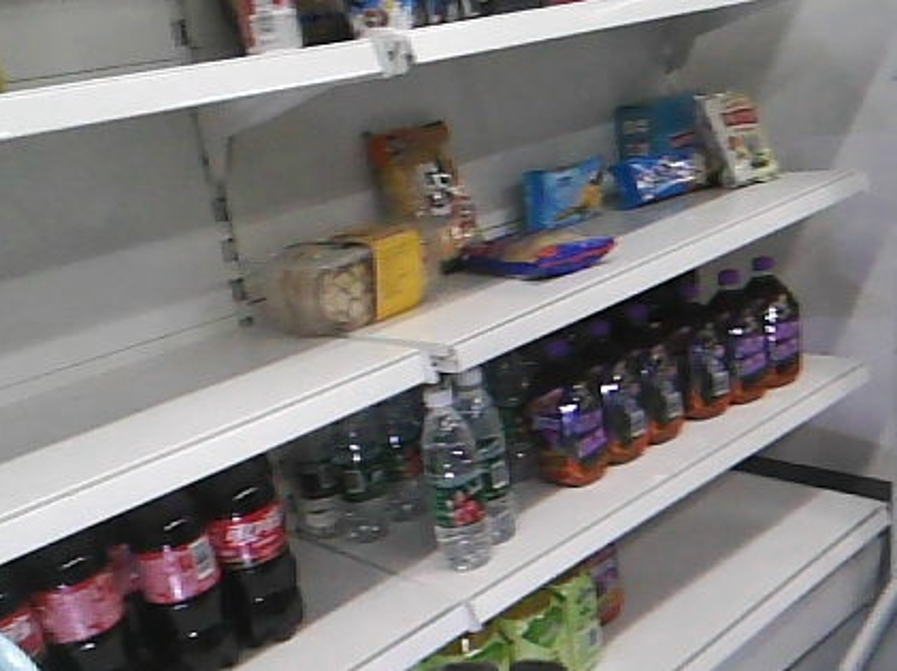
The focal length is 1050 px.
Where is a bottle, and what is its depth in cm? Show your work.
Position in the image: (450, 446)
Opposite edges: (426, 482), (481, 474)
Apparent size = √((481 − 426)² + (482 − 474)²) = 56 px
Actual size ≈ 5.8 cm
Depth = focal length × actual size / apparent size = 1050 × 5.8 / 56 = 108.8 cm
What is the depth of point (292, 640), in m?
1.085
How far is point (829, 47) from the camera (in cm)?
172.4
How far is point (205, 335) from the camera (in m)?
1.279
